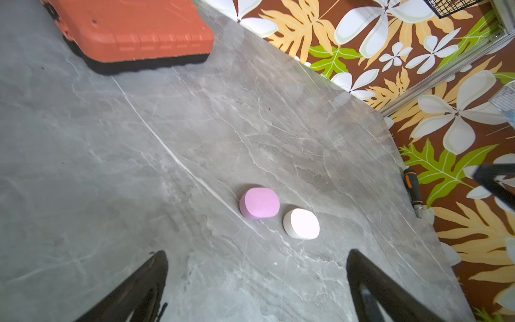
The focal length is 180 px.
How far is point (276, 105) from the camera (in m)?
0.42
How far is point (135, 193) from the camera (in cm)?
20.6
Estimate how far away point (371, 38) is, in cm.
57.5
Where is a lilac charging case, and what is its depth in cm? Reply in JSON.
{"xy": [260, 199], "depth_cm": 25.6}
